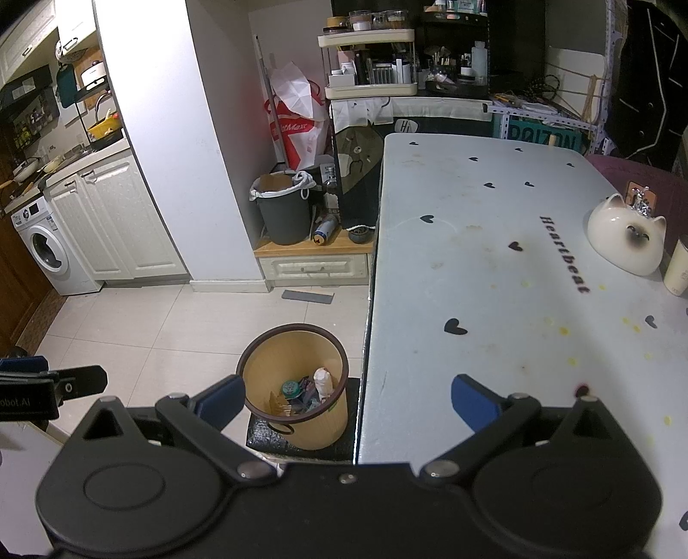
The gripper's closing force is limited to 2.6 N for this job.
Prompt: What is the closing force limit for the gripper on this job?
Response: The closing force limit is 2.6 N.

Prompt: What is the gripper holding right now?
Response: Nothing, it is empty.

Prompt: Tell me the distance between the camera and point (x=204, y=293). Report lengths in cm. Number only.
Response: 159.1

Prompt: Point (x=497, y=347) and the spot at (x=623, y=245): distance? Report lengths in cm. Number only.
Response: 34.3

Prompt: Range to point (x=128, y=295)? Report lengths in cm. Number only.
Response: 165.0

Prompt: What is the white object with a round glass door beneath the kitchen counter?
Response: It is a front-loading washing machine.

Prompt: Guess how far the spot at (x=623, y=245) is from the lens. Report lengths in cm. Number only.
Response: 41.4

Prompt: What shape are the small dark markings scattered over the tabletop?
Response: Hearts.

